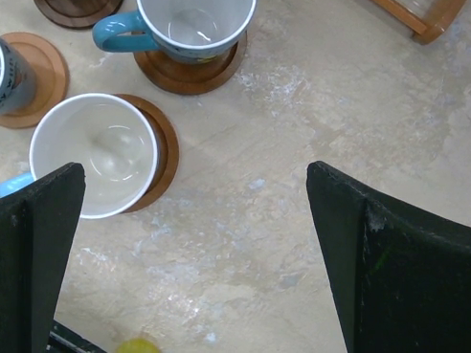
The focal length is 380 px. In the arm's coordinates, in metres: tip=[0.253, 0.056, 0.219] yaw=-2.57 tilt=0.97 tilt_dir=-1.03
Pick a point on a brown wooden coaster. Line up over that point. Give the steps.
Brown wooden coaster: at (48, 63)
Going straight down, the gripper lands at: (186, 162)
Offset right in the picture ~ -0.130 m
Offset up in the picture ~ 0.093 m
Picture right, in the arm's axes = (cos(yaw), sin(yaw)) = (cos(-2.57), sin(-2.57)) = (-0.841, -0.541)
Picture up, in the arm's axes = (-sin(yaw), cos(yaw)) = (0.541, -0.841)
Move = offset right * picture right + offset up * picture up = -0.130 * (-0.841, -0.541) + 0.093 * (0.541, -0.841) = (0.160, -0.008) m
Target = tip + move = (0.253, 0.056) + (0.160, -0.008) = (0.413, 0.048) m
Length of the move = sqrt(0.160**2 + (-0.008)**2) = 0.160 m
Lined up before moving (within 0.02 m)? 0.160 >= 0.02, so no
